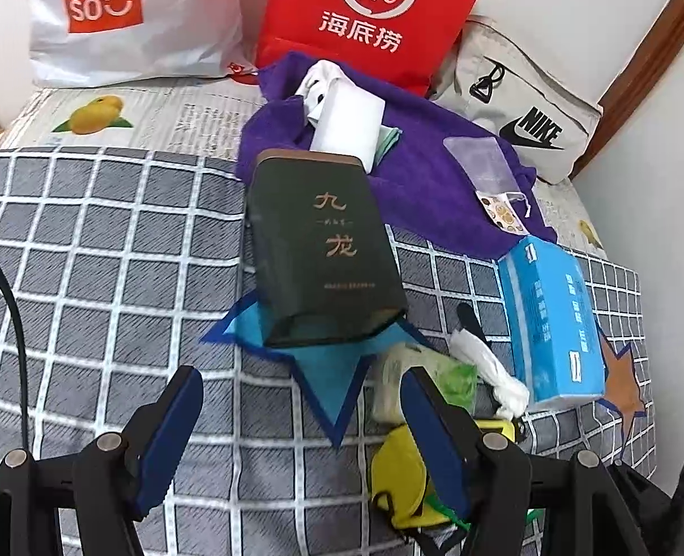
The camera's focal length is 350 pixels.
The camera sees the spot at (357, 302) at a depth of 18.6 cm.
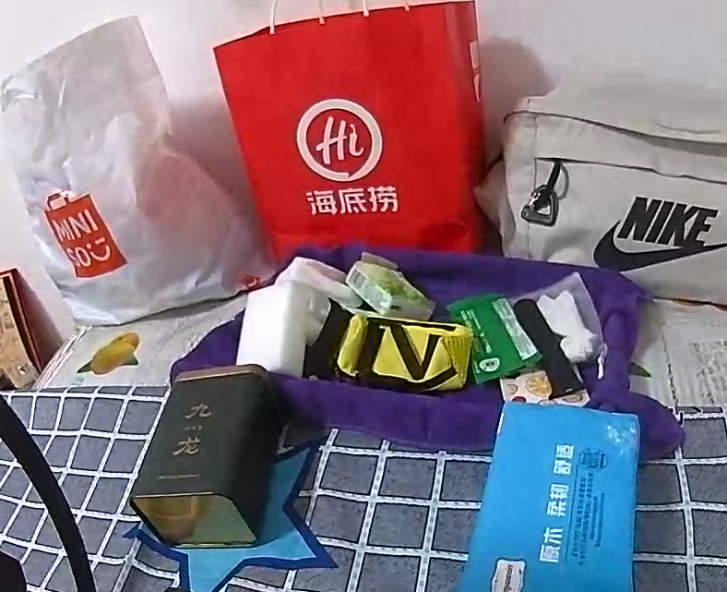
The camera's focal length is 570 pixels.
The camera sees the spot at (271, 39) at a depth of 49.4 cm.
